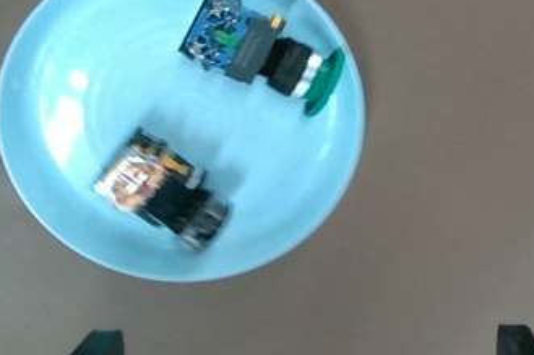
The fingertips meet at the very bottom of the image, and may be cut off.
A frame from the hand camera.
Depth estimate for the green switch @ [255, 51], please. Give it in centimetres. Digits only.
30.9
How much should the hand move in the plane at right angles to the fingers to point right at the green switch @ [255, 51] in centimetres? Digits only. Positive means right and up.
(-3.8, 7.5)
